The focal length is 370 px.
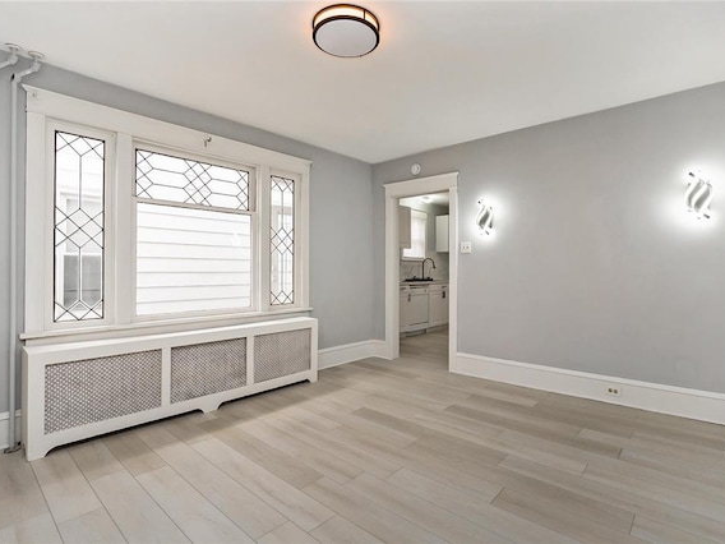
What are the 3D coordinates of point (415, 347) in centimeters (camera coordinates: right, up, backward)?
(87, -123, -605)

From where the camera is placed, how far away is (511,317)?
13.4ft

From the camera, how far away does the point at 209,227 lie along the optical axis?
383cm

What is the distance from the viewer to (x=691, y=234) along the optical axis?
3020 millimetres

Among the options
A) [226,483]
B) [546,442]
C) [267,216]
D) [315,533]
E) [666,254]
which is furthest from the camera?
[267,216]

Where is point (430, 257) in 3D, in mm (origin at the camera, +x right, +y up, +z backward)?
(1568, 335, -8489)

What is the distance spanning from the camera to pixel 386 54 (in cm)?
259

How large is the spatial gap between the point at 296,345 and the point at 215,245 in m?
1.34

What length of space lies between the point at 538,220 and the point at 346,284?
8.17 ft

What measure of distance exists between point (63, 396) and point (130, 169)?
183 centimetres

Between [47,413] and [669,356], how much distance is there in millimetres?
4751

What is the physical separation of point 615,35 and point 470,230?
7.74 feet

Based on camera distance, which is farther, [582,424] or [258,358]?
[258,358]

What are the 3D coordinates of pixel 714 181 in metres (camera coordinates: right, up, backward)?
(2.83, 0.72, -2.91)

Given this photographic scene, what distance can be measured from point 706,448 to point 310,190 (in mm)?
4302

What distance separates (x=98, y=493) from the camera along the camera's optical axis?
6.95 ft

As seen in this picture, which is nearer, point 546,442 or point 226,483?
point 226,483

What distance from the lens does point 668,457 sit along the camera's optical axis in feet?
7.89

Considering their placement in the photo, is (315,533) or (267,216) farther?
(267,216)

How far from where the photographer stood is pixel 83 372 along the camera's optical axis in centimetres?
272

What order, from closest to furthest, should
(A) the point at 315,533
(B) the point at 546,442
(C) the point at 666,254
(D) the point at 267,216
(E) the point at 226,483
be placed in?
(A) the point at 315,533 → (E) the point at 226,483 → (B) the point at 546,442 → (C) the point at 666,254 → (D) the point at 267,216

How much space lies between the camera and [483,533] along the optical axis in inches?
68.5

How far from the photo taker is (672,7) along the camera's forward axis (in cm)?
207
